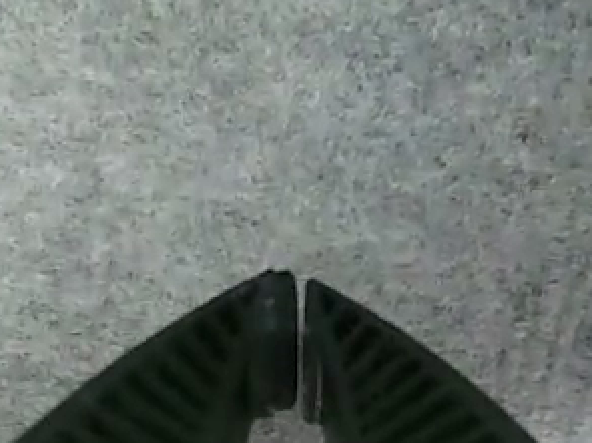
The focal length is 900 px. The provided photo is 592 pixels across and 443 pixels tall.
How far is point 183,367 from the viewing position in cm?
11.4

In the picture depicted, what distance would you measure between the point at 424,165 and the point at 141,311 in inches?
3.38

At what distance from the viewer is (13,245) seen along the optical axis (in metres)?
0.234

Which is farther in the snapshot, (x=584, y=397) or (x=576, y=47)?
(x=584, y=397)

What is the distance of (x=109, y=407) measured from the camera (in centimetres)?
10.5

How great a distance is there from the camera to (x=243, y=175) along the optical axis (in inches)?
8.43

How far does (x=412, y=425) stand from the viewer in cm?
10.4

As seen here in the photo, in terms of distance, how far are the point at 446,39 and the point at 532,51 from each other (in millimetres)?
19

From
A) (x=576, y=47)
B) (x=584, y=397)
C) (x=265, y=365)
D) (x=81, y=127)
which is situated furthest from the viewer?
(x=584, y=397)

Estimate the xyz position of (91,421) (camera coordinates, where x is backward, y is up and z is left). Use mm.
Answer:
(-102, -22, 22)

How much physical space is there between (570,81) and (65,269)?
0.438 ft

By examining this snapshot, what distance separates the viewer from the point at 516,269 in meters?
0.222

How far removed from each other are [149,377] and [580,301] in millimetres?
145

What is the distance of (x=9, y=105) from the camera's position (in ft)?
0.690

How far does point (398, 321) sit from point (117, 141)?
0.276 feet

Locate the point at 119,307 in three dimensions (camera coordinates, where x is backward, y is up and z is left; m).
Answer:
(-0.242, -0.022, 0.046)

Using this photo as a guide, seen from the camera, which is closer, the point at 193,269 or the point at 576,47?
the point at 576,47

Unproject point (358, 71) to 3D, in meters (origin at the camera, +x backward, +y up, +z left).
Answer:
(-0.196, 0.033, -0.014)

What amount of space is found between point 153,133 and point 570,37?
0.096m

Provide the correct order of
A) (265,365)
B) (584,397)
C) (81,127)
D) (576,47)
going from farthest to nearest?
(584,397) > (81,127) > (576,47) > (265,365)

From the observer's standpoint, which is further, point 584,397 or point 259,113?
point 584,397

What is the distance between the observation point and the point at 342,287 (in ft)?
0.756

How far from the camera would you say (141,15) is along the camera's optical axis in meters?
0.194
